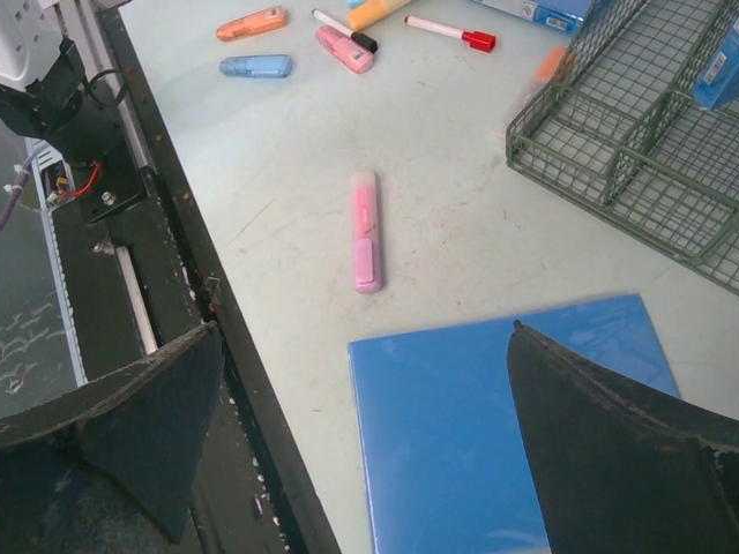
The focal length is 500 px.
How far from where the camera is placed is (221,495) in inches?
14.98

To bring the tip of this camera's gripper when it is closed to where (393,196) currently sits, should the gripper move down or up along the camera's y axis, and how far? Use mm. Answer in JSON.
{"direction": "up", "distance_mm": 91}

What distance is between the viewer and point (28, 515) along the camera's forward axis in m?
0.06

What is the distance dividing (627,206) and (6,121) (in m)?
0.55

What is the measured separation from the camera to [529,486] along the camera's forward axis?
33.7 cm

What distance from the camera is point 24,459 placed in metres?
0.06

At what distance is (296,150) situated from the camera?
1.660 ft

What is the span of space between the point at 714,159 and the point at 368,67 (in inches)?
13.16

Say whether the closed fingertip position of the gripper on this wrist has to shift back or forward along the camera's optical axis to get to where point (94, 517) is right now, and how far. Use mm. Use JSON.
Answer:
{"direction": "back", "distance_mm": 71}

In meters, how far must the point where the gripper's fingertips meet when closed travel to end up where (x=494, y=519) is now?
0.25

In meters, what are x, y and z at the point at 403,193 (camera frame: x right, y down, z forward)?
(0.031, -0.077, 0.460)

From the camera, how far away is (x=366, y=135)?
49.5 cm

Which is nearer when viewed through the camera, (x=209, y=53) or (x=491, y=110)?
(x=491, y=110)

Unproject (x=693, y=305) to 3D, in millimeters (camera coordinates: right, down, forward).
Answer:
(242, 21, 370)

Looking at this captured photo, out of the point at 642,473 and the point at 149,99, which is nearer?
the point at 642,473

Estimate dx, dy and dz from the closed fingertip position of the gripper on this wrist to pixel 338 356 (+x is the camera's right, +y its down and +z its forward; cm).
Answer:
(-2.3, 4.8, 26.0)

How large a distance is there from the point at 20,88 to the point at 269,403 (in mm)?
336

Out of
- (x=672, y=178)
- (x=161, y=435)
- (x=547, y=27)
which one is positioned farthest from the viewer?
(x=547, y=27)

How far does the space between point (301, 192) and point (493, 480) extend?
304 millimetres

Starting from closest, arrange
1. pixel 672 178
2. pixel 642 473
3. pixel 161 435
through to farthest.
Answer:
pixel 642 473, pixel 161 435, pixel 672 178

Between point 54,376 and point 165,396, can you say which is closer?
point 165,396

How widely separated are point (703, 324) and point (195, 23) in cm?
63.9

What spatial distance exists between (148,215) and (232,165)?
0.329 feet

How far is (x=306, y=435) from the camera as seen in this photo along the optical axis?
0.39 metres

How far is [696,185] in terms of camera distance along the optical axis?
0.37 metres

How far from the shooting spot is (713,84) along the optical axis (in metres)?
0.33

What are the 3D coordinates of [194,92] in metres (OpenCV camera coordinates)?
(-0.202, -0.213, 0.572)
